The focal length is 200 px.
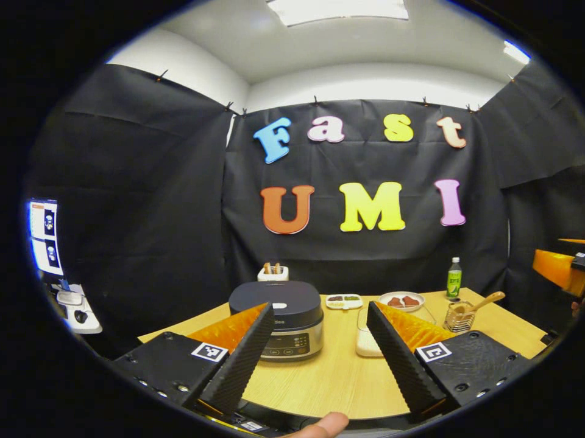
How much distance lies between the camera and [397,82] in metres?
1.145

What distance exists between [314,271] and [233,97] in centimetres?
223.6

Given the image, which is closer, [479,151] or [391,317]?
[391,317]

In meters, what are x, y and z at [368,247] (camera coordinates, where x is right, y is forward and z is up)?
(0.374, 0.905, -0.166)

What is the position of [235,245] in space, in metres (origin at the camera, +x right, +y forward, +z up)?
(-0.349, 1.135, -0.178)

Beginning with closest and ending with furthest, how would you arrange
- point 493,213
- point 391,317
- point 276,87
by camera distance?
point 391,317 < point 493,213 < point 276,87

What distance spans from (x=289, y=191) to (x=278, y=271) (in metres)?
0.498

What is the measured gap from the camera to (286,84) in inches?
65.03

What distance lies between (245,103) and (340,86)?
3.654 ft

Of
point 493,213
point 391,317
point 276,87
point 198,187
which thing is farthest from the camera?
point 276,87

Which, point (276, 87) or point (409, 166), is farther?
point (276, 87)

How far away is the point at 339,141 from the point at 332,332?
1052mm

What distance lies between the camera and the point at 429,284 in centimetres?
76.4

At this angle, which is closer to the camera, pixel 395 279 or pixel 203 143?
pixel 395 279

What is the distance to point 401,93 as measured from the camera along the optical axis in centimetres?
113.0

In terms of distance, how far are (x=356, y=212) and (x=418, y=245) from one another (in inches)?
14.97

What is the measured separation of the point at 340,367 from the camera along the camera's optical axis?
29.6 cm

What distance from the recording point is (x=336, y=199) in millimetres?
981

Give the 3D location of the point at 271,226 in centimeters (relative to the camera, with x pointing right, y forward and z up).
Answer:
(-11.7, 106.9, -4.7)

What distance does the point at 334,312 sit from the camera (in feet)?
2.100

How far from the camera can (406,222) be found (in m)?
0.856

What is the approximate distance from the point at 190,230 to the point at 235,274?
406 mm

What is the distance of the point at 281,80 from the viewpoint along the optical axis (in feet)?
5.561
